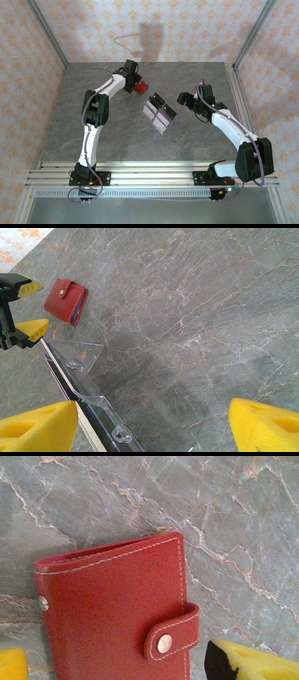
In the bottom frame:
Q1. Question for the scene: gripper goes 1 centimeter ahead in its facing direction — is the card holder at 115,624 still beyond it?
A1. yes

